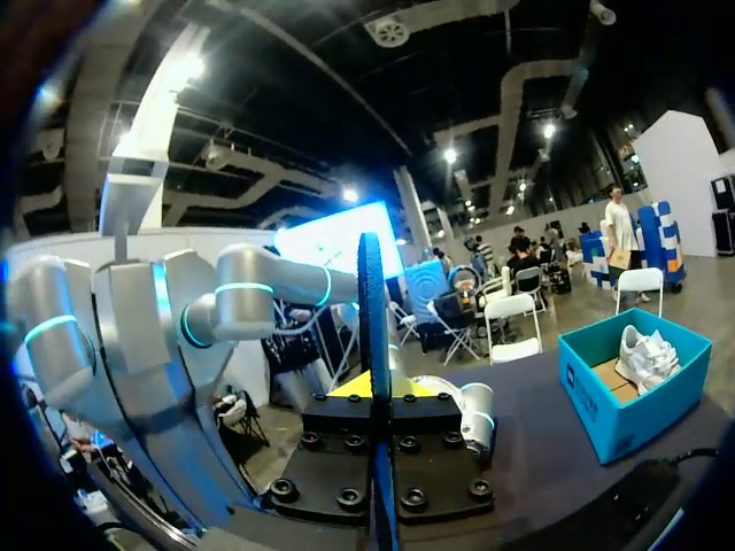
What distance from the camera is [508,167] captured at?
5.649 meters

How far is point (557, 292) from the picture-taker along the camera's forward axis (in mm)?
3849

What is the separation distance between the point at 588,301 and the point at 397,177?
4958 mm

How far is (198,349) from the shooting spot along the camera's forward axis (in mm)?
485

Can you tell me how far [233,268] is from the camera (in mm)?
386

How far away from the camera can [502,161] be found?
553.0 cm

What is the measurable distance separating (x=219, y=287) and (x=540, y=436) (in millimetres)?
724

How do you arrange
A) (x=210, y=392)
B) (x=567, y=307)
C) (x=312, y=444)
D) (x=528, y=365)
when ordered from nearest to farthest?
(x=312, y=444) → (x=210, y=392) → (x=528, y=365) → (x=567, y=307)

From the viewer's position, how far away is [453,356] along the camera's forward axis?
2971 millimetres

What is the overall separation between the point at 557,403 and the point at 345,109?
4739 mm

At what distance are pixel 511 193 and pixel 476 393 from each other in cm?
687.4

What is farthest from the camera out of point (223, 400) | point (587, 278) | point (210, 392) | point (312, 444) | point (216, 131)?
point (587, 278)

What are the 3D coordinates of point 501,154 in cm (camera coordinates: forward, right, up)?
(535.2, 320.4, 348.4)

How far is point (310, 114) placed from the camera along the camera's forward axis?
3.289 meters

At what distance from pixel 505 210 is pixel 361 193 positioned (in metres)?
3.980

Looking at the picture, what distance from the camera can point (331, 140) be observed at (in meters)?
4.159

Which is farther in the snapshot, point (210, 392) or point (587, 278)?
point (587, 278)

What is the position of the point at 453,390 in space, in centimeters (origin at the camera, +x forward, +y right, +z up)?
(46.6, 14.9, -23.3)

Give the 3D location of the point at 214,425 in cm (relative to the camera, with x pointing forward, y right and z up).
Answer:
(53.6, -54.9, -46.4)

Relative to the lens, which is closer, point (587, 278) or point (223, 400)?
point (223, 400)

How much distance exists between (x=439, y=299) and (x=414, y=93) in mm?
3806

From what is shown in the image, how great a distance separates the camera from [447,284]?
10.534 feet

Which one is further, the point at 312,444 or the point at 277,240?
the point at 277,240
